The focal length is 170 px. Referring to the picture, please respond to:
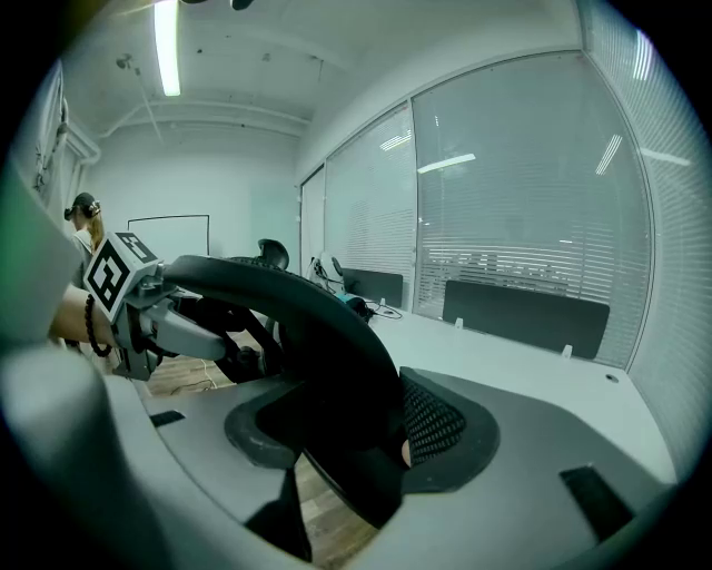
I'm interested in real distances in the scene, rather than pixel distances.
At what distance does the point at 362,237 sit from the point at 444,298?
34.19 inches

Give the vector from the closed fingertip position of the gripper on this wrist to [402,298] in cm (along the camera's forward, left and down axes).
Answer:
(104.9, -31.3, 4.6)

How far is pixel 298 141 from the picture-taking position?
97.35 inches

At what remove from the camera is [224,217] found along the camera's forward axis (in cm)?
211.7

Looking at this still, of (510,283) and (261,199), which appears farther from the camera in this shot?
(261,199)

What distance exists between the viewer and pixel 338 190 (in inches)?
65.98

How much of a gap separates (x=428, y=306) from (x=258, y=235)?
2.673 meters

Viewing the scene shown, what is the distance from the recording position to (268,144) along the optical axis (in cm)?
223.0

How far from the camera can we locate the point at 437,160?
841 mm

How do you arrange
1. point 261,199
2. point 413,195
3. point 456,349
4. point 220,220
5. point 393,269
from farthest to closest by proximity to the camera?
point 261,199, point 220,220, point 393,269, point 413,195, point 456,349

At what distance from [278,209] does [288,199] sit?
253mm

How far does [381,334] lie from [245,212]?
9.199ft

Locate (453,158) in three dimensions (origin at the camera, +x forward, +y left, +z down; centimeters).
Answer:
(76.6, -55.1, -73.5)

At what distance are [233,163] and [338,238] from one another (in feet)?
7.873

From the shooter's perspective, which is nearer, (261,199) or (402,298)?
(402,298)

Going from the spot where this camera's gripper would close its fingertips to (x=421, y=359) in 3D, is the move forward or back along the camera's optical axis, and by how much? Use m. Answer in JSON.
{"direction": "forward", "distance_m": 0.478}

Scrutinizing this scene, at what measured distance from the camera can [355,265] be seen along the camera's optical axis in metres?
1.559

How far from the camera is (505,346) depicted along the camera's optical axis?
23.64 inches

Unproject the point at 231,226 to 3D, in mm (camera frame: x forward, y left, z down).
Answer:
(2202, 1989, -916)

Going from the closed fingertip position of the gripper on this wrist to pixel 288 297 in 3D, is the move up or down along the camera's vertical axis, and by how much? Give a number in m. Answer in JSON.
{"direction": "up", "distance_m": 0.047}

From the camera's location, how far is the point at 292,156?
8.144 ft

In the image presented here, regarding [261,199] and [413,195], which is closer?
[413,195]

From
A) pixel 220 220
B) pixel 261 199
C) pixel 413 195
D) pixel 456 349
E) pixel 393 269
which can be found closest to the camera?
pixel 456 349

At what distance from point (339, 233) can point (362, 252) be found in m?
0.417

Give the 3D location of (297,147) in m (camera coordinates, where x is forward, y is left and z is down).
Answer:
(2.495, 1.124, -2.534)

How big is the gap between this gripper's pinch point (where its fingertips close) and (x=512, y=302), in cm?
90.3

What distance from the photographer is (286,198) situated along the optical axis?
2.571 meters
